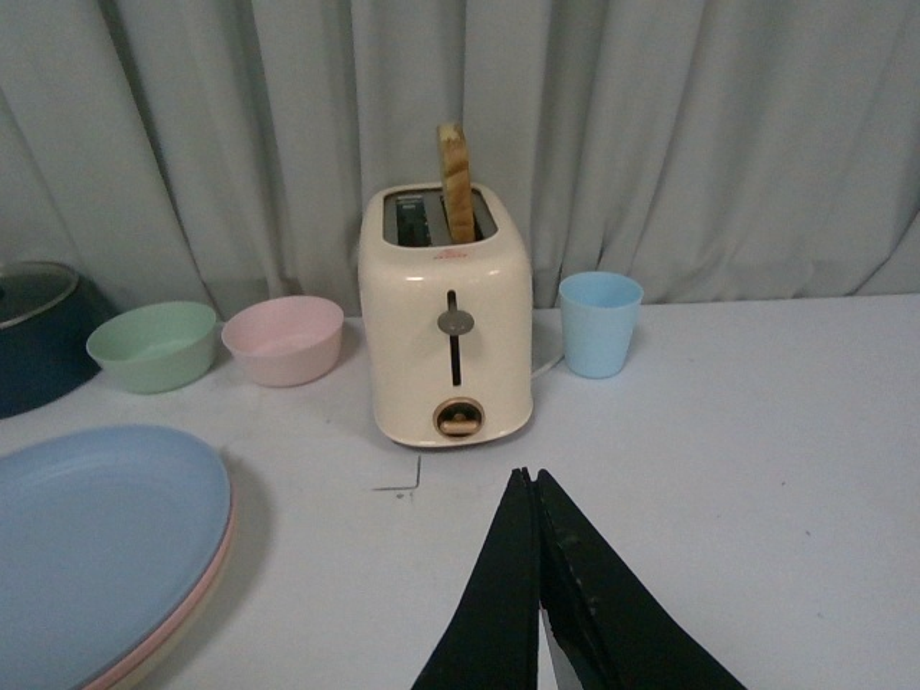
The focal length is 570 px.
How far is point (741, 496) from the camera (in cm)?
42.4
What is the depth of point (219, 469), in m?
0.41
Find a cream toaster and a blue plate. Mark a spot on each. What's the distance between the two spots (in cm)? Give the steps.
Cream toaster: at (446, 305), depth ≈ 39.6 cm
Blue plate: at (117, 511), depth ≈ 42.0 cm
Offset across the image ≈ 28.7 cm
Depth offset = 42.0 − 39.6 = 2.4 cm
Straight-line distance = √(offset across the image² + depth offset²) = √(28.7² + 2.4²) = 28.8 cm
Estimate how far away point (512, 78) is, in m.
0.50
